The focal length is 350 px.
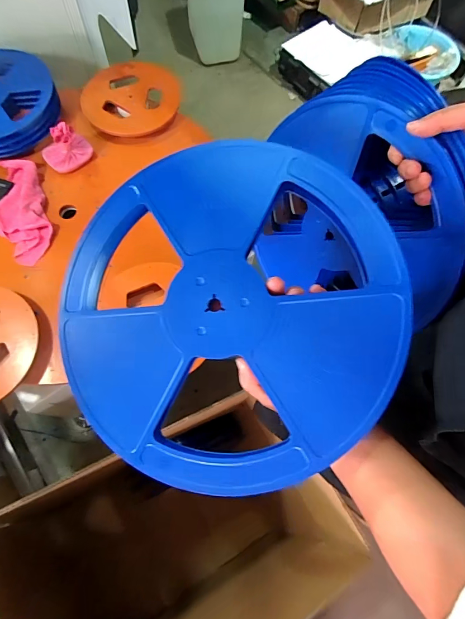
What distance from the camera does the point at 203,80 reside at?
1.54 meters

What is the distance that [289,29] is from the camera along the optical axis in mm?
1752

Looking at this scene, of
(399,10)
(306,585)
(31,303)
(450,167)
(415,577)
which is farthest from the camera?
(399,10)

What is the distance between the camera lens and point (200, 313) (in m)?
0.33

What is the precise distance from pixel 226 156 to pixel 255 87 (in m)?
1.50

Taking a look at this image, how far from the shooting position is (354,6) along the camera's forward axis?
150.4 cm

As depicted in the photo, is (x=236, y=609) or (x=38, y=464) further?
(x=38, y=464)

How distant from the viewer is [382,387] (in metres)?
0.29

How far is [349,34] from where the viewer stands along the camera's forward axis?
60.52 inches

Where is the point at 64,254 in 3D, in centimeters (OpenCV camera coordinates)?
(-40.1, -13.0, 80.3)

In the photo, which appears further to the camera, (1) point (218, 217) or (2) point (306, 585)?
(2) point (306, 585)

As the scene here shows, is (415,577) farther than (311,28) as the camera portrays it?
No

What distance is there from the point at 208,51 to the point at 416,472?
204.7cm

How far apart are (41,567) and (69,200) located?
929 mm

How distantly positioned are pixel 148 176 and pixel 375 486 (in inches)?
14.24

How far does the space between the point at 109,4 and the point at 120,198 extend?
3.362ft

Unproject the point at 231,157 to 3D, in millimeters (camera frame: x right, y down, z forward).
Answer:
(-3, -147, 339)

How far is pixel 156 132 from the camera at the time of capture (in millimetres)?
931

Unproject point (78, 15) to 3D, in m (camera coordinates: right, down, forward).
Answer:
(-0.465, -0.882, 1.025)

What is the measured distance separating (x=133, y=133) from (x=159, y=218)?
2.337 feet

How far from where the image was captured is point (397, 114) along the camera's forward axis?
374 mm

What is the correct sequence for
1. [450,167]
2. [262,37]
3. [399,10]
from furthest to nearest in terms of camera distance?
[262,37] → [399,10] → [450,167]

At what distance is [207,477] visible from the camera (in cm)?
29.8
